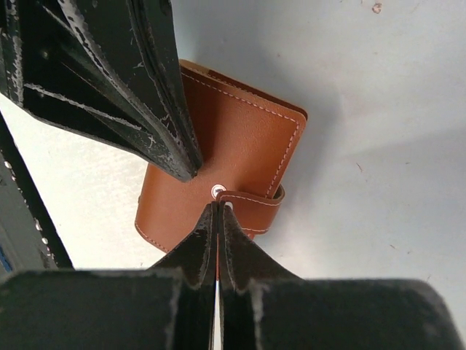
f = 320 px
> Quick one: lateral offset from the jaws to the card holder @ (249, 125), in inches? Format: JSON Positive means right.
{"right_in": 0.6}
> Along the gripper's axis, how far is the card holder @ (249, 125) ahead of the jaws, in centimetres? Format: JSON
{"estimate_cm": 2.8}
